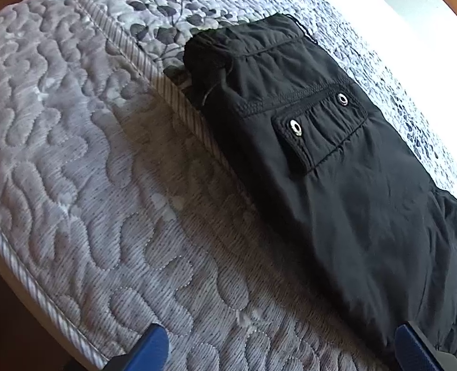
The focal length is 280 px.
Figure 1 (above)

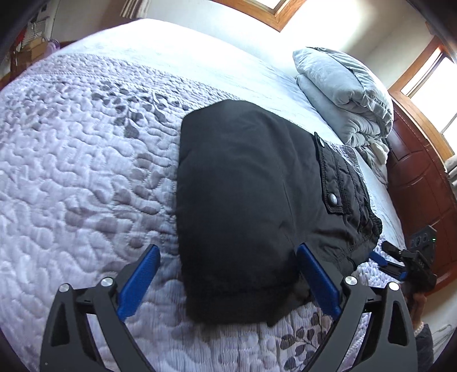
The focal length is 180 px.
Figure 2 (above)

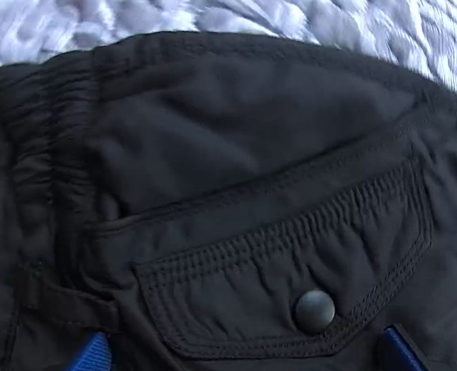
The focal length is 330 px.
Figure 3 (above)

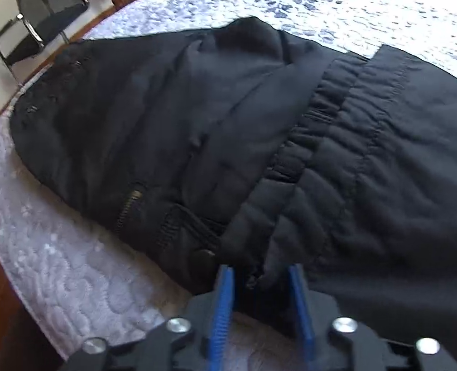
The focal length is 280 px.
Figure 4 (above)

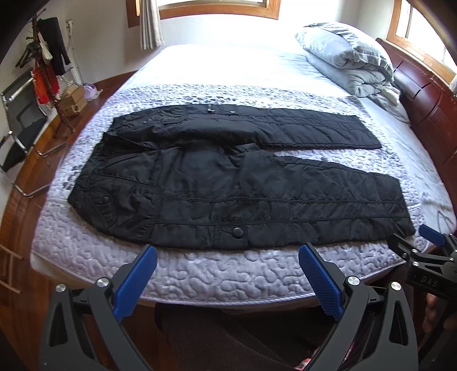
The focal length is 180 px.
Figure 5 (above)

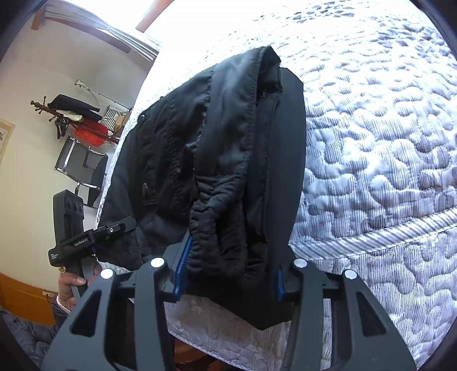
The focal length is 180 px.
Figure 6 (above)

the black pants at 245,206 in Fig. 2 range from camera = 13.4 centimetres.
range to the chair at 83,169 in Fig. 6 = 147.1 centimetres.
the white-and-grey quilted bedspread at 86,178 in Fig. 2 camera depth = 13.9 centimetres.
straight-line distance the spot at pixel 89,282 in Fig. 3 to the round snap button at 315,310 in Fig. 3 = 8.4 centimetres.
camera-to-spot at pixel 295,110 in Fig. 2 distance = 60.0 centimetres.
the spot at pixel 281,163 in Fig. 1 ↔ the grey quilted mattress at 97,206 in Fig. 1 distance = 11.2 centimetres.
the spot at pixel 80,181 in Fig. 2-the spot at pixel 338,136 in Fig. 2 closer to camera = The spot at pixel 80,181 in Fig. 2.
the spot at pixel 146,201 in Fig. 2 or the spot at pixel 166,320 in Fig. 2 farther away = The spot at pixel 146,201 in Fig. 2.
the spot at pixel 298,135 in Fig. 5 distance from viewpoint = 43.1 centimetres.
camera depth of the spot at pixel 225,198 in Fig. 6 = 11.0 centimetres.
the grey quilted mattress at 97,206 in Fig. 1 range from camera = 15.5 centimetres.
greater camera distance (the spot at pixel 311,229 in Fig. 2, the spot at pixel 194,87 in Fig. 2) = The spot at pixel 194,87 in Fig. 2.
